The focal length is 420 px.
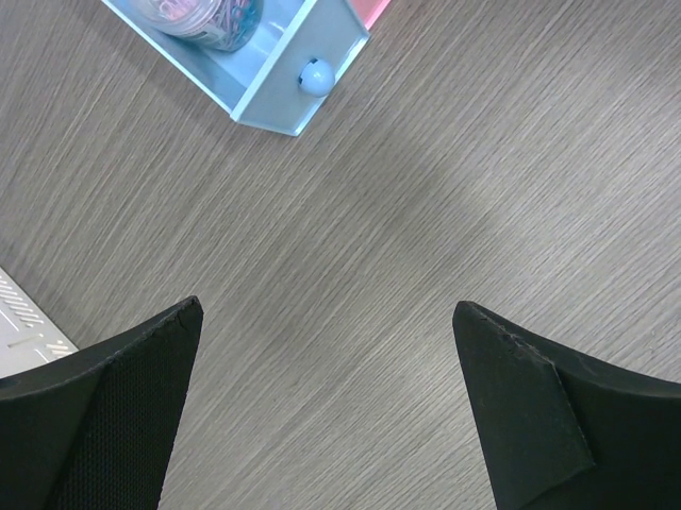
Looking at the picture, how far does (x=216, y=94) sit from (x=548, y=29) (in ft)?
0.582

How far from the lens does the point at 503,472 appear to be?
4.28 inches

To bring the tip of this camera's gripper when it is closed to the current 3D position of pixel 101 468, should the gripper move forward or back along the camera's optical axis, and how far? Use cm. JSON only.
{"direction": "back", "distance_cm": 6.5}

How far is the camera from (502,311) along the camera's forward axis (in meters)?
0.245

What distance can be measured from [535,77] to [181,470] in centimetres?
35.9

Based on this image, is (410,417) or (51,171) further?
(51,171)

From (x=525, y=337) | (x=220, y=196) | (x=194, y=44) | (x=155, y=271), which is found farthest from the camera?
(x=155, y=271)

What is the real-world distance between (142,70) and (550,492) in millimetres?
318

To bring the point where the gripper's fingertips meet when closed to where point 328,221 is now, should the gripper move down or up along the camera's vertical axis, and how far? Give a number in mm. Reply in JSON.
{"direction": "up", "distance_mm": 41}

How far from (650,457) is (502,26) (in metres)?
0.231

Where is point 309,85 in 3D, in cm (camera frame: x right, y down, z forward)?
(-1.6, -8.7, 21.2)

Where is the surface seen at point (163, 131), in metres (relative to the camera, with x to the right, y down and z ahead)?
(-0.122, -0.086, 0.283)

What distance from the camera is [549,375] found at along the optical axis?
86mm

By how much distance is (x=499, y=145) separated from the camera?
9.22 inches

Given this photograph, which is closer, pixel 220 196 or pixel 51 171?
pixel 220 196

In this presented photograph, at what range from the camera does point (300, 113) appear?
244 millimetres

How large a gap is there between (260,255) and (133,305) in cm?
11.1

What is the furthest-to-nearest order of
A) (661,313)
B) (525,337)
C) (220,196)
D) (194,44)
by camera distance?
(220,196) > (194,44) > (661,313) > (525,337)

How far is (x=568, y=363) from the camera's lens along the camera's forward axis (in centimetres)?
8.8

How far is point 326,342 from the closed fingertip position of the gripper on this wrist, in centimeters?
13.1

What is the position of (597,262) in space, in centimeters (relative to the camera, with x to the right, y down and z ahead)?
(14.2, 0.3, 23.0)

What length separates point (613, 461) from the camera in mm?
68

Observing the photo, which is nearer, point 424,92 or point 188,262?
point 424,92

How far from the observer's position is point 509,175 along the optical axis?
23.5 cm

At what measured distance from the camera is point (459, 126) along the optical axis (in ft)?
0.781

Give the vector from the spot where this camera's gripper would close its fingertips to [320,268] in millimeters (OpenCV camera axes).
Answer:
(-10, -11, 120)

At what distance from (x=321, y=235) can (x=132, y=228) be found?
142 millimetres
